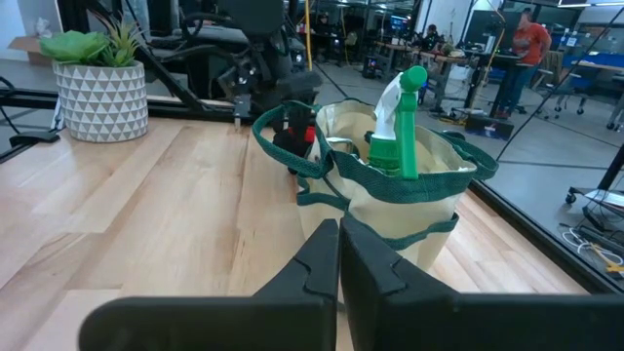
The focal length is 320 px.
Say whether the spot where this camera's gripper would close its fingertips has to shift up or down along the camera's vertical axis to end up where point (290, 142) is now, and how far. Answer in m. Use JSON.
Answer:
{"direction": "up", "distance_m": 0.070}

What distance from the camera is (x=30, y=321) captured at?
0.240 meters

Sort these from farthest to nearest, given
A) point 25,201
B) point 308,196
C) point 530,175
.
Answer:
point 530,175 > point 25,201 > point 308,196

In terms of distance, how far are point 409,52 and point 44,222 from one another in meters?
5.934

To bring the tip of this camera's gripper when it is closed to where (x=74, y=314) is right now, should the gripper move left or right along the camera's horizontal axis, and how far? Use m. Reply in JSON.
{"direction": "left", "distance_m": 0.199}

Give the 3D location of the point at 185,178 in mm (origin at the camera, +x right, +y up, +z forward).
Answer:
(-184, -3, 466)

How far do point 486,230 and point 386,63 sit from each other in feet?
20.236

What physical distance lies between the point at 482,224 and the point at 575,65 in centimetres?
622.9

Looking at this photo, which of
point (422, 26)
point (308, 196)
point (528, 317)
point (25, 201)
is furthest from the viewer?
point (422, 26)

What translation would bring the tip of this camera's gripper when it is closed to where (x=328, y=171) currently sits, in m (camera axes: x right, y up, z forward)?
(0.003, 0.023, 0.140)

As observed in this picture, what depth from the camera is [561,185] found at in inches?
113.33

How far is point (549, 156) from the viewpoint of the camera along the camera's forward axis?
11.802 ft

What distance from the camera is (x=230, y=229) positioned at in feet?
1.221

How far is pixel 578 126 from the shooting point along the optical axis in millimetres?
5158

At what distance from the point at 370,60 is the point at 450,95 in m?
1.655

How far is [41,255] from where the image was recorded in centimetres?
30.0

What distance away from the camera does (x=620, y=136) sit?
486.7cm

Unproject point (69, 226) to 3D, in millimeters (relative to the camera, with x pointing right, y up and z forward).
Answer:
(-262, -54, 341)

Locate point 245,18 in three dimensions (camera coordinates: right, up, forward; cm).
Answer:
(-7.5, 18.3, 36.3)

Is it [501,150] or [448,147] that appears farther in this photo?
[501,150]

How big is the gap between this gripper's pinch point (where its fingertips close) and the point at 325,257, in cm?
3.6

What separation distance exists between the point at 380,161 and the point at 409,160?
2.7 centimetres

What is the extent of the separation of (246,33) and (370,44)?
6029 mm

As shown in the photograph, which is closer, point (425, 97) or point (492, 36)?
point (492, 36)

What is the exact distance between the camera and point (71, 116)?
1.704 feet

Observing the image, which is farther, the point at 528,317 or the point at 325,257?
the point at 325,257

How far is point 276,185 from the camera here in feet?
1.578
